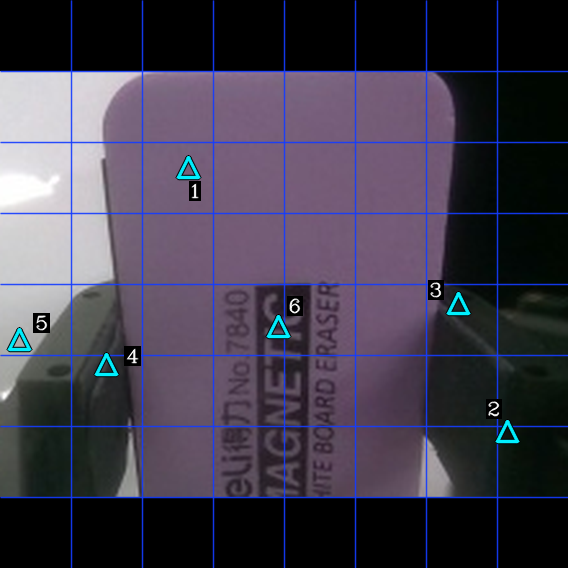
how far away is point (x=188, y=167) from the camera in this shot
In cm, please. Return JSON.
{"value_cm": 7.7}
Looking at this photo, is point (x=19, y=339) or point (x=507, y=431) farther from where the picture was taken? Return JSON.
{"value": "point (x=19, y=339)"}
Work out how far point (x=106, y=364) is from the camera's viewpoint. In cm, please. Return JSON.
{"value_cm": 7.4}
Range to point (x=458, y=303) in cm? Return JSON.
{"value_cm": 8.8}
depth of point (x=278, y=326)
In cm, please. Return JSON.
{"value_cm": 8.3}
